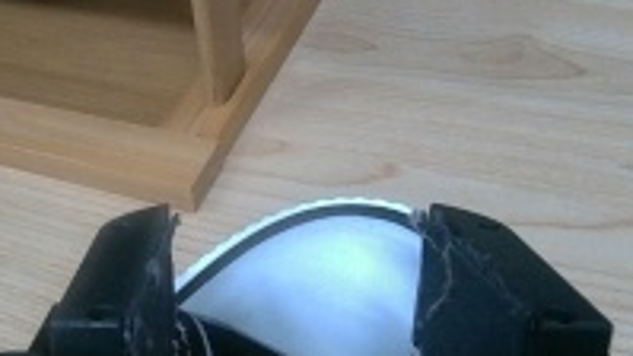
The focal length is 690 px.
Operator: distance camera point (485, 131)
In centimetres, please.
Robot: Close to 21.7 centimetres.
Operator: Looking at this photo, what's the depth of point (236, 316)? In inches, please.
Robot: Its depth is about 4.0 inches.
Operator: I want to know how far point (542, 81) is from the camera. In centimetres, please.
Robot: Roughly 23.5 centimetres from the viewpoint.
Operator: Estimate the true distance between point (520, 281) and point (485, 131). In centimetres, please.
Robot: ~14.3 centimetres
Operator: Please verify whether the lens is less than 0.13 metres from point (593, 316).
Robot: Yep
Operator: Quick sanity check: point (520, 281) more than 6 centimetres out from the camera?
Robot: Yep
